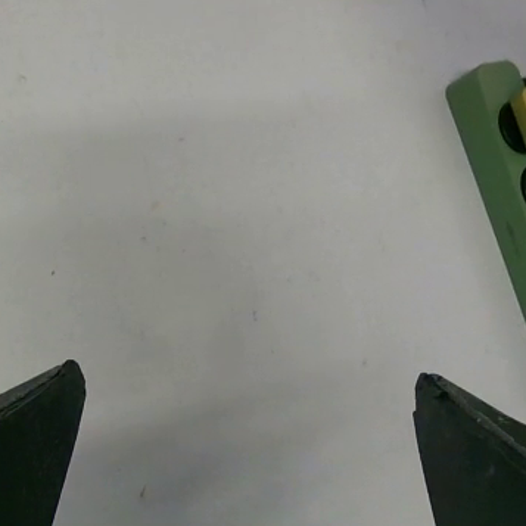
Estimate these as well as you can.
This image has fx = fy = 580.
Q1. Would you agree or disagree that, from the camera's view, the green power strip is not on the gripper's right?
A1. disagree

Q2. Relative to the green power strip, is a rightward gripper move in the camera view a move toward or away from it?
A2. toward

